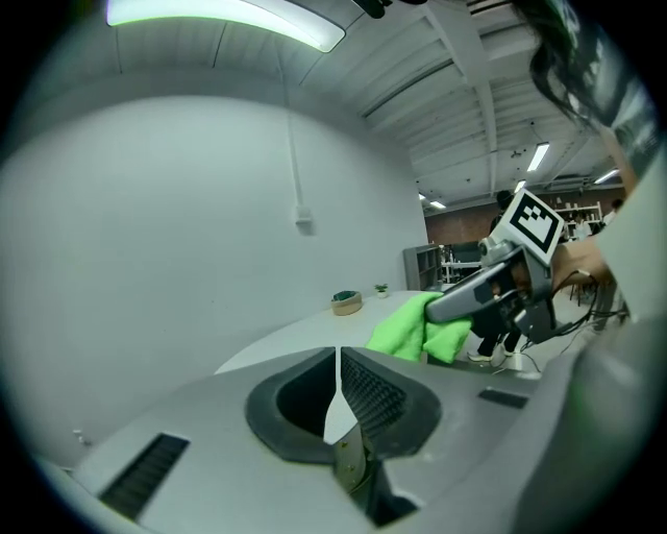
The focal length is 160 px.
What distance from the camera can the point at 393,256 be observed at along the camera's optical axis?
146.8cm

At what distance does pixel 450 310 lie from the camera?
14.5 centimetres

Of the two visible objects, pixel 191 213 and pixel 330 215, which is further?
pixel 330 215

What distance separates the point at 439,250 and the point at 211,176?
8.315 ft

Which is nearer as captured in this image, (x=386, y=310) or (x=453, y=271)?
(x=386, y=310)

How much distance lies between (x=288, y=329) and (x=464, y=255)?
4.205 metres

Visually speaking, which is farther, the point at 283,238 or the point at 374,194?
the point at 374,194

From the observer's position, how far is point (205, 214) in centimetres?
58.0

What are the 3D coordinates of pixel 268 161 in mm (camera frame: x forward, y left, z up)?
(765, 379, 615)

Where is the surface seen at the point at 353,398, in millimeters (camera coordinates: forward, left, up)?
(87, -13, -88)

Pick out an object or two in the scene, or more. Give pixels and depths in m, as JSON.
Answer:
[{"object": "cloth", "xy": [417, 328], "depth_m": 0.156}]

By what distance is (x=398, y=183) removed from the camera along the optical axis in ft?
5.533

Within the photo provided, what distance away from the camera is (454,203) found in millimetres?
4697

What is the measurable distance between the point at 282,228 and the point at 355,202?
2.140 ft

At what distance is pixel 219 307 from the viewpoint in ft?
1.982

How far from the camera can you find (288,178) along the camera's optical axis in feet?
2.758

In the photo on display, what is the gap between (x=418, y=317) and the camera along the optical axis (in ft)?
0.522

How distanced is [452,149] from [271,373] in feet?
11.519
